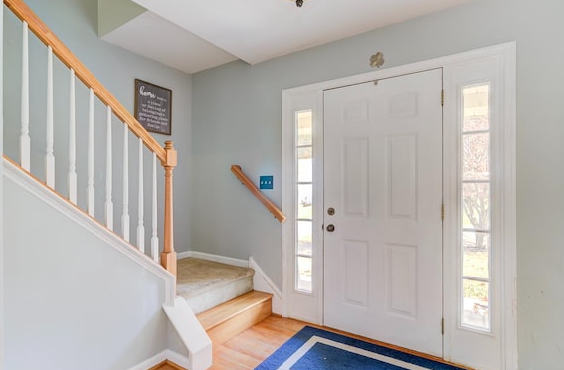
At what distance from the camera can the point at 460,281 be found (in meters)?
1.91

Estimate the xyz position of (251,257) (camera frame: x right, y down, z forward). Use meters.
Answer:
(-0.30, 0.72, 2.90)

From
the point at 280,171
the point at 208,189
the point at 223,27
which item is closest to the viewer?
the point at 223,27

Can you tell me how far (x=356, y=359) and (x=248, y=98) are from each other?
243cm

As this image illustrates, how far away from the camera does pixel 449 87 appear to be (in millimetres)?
1943

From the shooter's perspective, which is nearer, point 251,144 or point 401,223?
point 401,223

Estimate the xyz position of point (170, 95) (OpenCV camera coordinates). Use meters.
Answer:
(-1.20, -0.96, 3.23)

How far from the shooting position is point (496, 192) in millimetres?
1780

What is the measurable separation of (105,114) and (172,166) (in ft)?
3.85

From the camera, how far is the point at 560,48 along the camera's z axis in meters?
1.64

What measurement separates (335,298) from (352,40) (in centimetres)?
211

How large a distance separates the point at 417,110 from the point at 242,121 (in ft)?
5.44

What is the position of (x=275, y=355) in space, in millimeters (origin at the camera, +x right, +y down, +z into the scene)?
(-47, 1206, 2047)

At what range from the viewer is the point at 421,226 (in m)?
2.03

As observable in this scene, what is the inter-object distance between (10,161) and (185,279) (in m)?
1.52

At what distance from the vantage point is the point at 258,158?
2.86m

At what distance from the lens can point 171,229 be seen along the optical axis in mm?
2130

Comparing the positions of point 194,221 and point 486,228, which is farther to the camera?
point 194,221

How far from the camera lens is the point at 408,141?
2.09 m

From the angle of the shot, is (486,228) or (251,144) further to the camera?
(251,144)

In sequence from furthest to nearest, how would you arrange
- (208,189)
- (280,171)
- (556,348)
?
(208,189) > (280,171) > (556,348)

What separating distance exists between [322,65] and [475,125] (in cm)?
127

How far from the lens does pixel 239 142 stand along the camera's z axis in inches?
119
